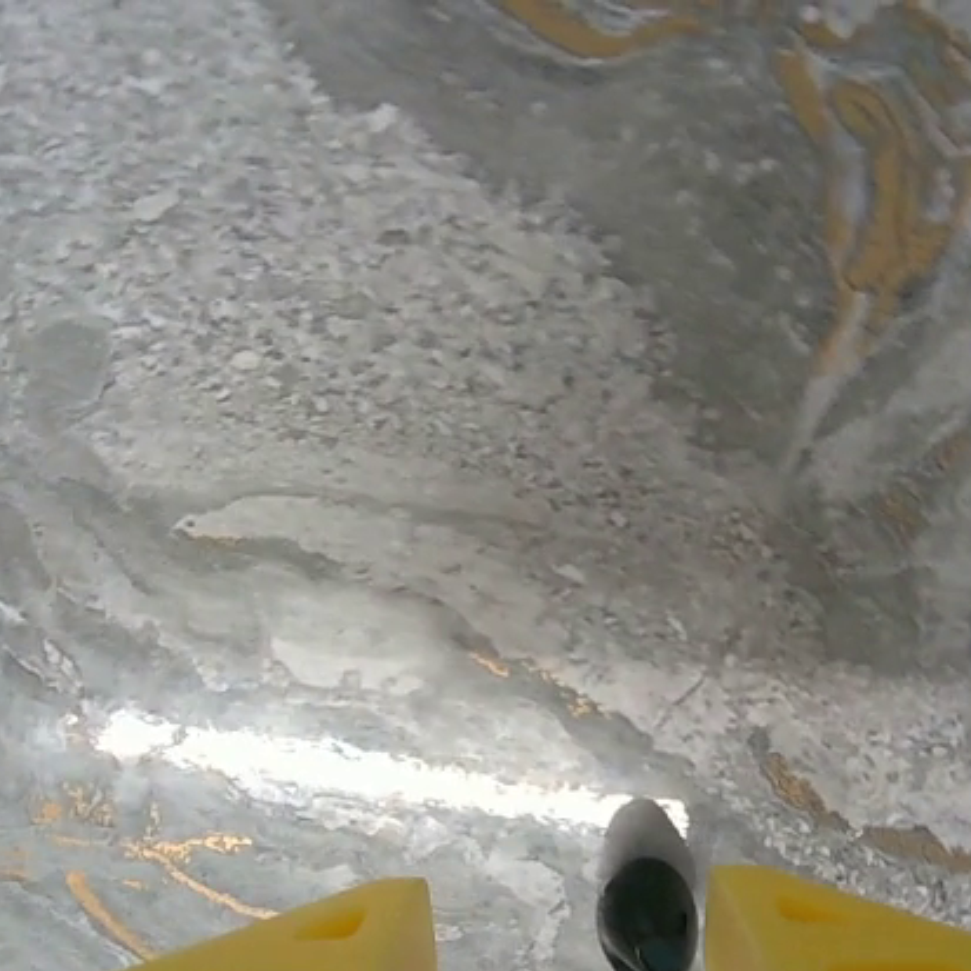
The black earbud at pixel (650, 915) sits 32 mm from the gripper's fingertips.
